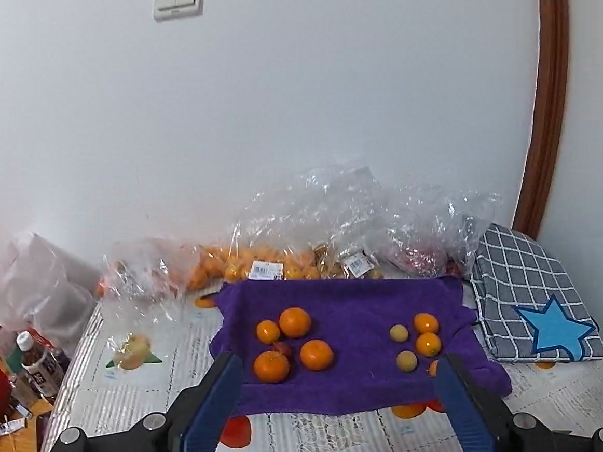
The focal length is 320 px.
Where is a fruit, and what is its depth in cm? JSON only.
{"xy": [317, 356], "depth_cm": 38.2}
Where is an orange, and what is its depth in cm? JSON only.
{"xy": [293, 321], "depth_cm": 42.2}
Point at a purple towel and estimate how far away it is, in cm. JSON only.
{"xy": [354, 314], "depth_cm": 48.6}
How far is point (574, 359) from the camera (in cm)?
39.4
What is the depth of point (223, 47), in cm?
42.5
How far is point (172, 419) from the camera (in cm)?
7.2
